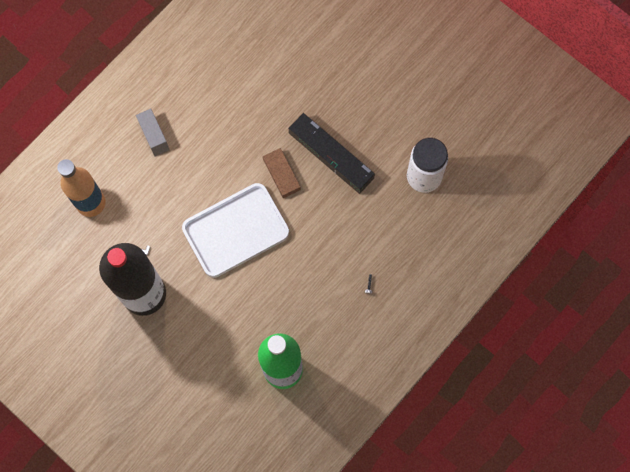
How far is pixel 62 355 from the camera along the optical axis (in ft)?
7.484

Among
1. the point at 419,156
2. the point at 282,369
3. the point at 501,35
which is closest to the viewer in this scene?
the point at 282,369

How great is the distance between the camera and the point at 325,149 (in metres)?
2.344

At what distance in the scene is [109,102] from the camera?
94.89 inches

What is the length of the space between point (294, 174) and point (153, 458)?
24.19 inches

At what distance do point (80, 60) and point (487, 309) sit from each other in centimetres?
132.0

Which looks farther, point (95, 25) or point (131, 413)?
point (95, 25)

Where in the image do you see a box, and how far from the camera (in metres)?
(281, 173), 2.345 metres

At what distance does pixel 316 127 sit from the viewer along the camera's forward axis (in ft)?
7.730

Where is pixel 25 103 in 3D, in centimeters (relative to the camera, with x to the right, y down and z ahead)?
(-80.3, -36.8, 328.0)

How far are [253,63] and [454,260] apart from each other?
0.580 m

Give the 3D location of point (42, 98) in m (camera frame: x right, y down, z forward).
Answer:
(-0.758, -0.382, 3.283)

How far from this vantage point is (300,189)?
2352mm

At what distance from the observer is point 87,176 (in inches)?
87.09

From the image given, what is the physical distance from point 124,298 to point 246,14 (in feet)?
2.249

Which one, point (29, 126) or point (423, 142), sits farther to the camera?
point (29, 126)

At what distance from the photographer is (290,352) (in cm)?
205.3

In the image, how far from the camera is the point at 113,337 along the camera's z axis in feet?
7.511
